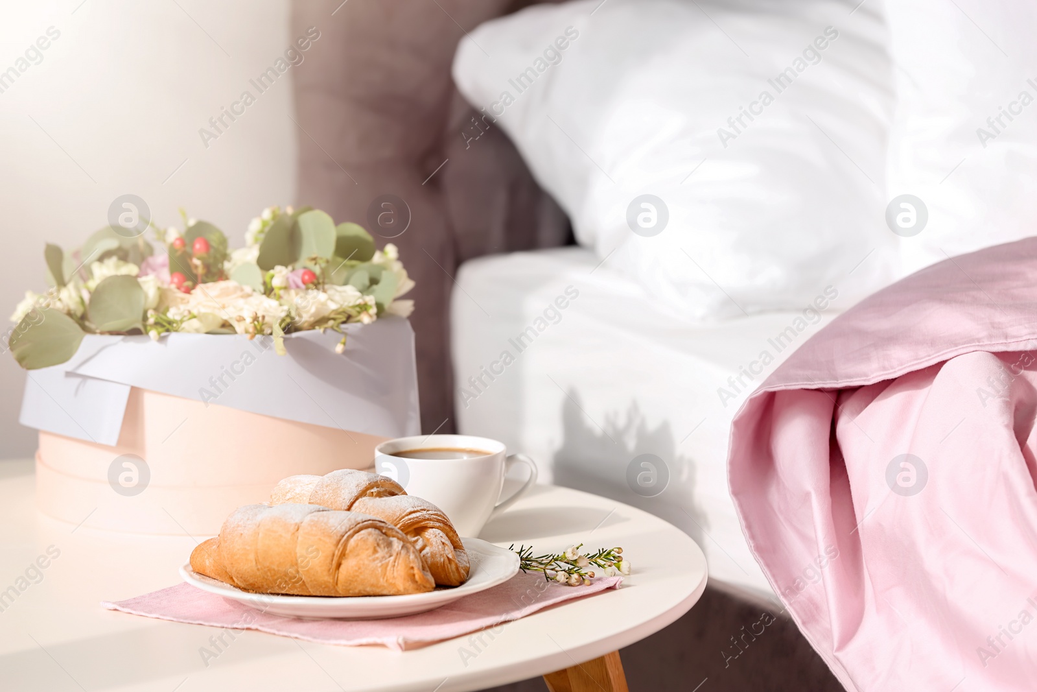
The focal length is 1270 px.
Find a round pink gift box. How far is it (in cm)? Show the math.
Pixel: (186, 465)
Opposite edges: (36, 484), (382, 440)
Size in pixels = √((382 − 36)² + (484 − 440)²) = 349 px
Physical size ≈ 24.7 cm
Depth = focal length × physical size / size in pixels = 1270 × 24.7 / 349 = 89.9 cm
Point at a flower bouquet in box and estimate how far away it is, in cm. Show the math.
Pixel: (210, 365)
Opposite edges: (21, 421), (413, 306)
Size in pixels = √((413 − 21)² + (421 − 306)²) = 409 px
Physical size ≈ 29.3 cm
Depth = focal length × physical size / size in pixels = 1270 × 29.3 / 409 = 91.0 cm
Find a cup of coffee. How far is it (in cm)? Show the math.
Pixel: (454, 474)
Opposite edges: (374, 453), (524, 493)
Size in pixels = √((524 − 374)² + (493 − 453)²) = 155 px
Physical size ≈ 10.5 cm
Depth = focal length × physical size / size in pixels = 1270 × 10.5 / 155 = 86.0 cm
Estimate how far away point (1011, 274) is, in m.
0.876
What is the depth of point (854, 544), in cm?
84.5
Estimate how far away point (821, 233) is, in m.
1.153
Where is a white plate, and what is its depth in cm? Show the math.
Pixel: (373, 607)
Opposite edges: (186, 582), (516, 570)
Size in pixels = √((516 − 186)² + (582 − 570)²) = 330 px
Physical size ≈ 18.5 cm
Depth = focal length × physical size / size in pixels = 1270 × 18.5 / 330 = 71.2 cm
